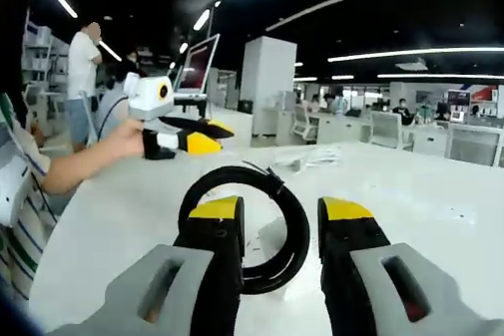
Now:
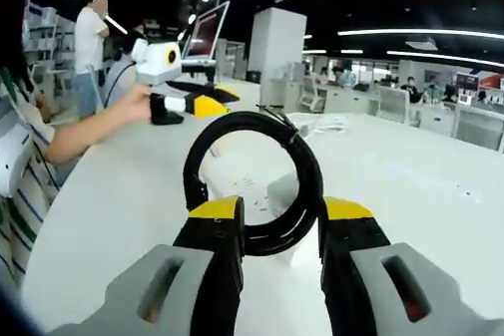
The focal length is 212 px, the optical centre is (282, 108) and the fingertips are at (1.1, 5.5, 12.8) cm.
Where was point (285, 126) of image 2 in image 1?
[272, 179]
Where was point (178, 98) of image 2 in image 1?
[170, 134]
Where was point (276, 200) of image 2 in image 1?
[268, 243]
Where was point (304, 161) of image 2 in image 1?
[292, 208]
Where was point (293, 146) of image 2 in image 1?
[281, 196]
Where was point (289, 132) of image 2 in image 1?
[276, 184]
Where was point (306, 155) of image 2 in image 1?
[294, 203]
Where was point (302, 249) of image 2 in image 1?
[293, 287]
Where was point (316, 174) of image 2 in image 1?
[303, 220]
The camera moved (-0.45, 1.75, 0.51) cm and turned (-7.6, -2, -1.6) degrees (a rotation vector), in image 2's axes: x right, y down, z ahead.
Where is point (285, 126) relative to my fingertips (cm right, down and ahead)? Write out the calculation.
In image 1: (272, 179)
Lens distortion: too large to triangulate
Estimated depth ≈ 14.2 cm
Right of the camera = (x - centre x) · depth / focal length = (285 - 282) · 14.2 / 212 = 0.2 cm
Down from the camera = (y - centre y) · depth / focal length = (126 - 108) · 14.2 / 212 = 1.2 cm
From the fingertips = (right, down, depth) - fingertips = (0.2, 1.2, 14.2) - (1.1, 5.5, 12.8) = (-0.9, -4.3, 1.4) cm
Between the fingers? no
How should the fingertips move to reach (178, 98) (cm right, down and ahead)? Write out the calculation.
In image 1: (170, 134)
Lens distortion: too large to triangulate
Estimated depth ≈ 28.6 cm
Right of the camera ≈ -15.5 cm
Down from the camera ≈ -1.5 cm
From the fingertips = (right, down, depth) - fingertips = (-15.5, -1.5, 28.6) - (1.1, 5.5, 12.8) = (-16.6, -7.0, 15.8) cm
Between the fingers? no
